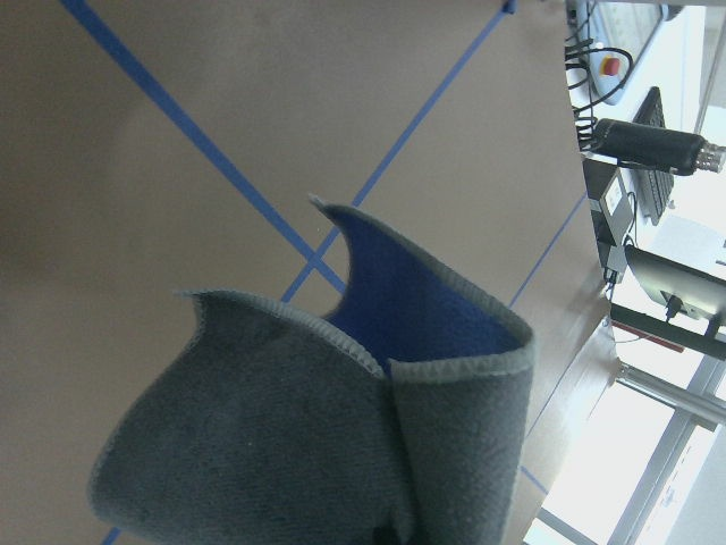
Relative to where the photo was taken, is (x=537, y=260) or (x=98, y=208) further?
(x=537, y=260)

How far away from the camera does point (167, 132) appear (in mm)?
350

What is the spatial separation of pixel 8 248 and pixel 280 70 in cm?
22.2

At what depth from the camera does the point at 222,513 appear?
0.178 m

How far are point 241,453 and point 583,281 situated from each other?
0.970 metres

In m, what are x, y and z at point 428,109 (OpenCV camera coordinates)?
(0.066, -0.171, 0.543)

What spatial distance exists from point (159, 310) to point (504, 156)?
480 mm

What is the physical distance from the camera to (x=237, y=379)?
0.189 meters

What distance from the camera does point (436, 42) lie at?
52.3 centimetres

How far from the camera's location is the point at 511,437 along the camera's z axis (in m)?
0.152

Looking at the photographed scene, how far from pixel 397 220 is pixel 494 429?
41.9 centimetres

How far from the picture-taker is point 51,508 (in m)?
0.355

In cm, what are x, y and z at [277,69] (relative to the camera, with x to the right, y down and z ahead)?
(-6.5, -15.5, 39.8)

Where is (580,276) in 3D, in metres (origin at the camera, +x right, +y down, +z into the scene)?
(0.414, 0.002, 1.009)

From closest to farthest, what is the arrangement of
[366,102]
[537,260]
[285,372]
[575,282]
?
[285,372], [366,102], [537,260], [575,282]

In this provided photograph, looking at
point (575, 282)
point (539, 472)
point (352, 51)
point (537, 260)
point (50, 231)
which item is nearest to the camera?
point (50, 231)

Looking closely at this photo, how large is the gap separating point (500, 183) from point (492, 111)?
0.099 m

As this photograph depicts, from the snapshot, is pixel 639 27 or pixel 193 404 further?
pixel 639 27

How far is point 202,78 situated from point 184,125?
0.034 m

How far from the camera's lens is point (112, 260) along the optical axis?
345 mm

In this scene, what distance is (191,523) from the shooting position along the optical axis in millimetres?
182

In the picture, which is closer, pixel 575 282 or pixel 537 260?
pixel 537 260

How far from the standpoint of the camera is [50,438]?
34.3cm
